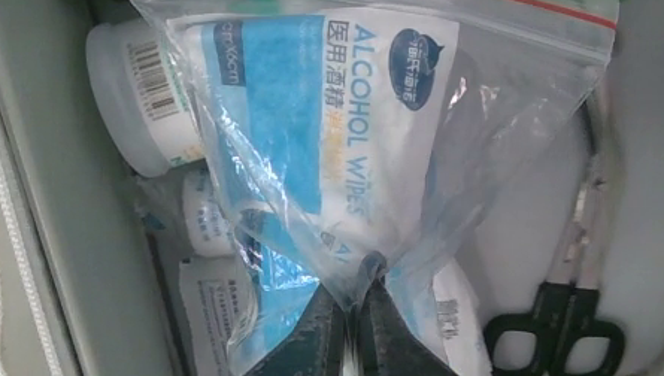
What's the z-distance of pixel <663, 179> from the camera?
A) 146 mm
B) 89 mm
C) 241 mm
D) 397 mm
C

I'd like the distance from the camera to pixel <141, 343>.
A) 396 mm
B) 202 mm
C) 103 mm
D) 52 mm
B

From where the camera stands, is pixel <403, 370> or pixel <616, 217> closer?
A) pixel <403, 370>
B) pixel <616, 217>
A

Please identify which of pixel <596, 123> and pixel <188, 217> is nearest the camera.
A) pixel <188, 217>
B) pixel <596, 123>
A

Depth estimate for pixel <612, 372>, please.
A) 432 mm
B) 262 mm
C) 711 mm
B

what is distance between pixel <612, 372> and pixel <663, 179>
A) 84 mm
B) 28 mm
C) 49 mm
A

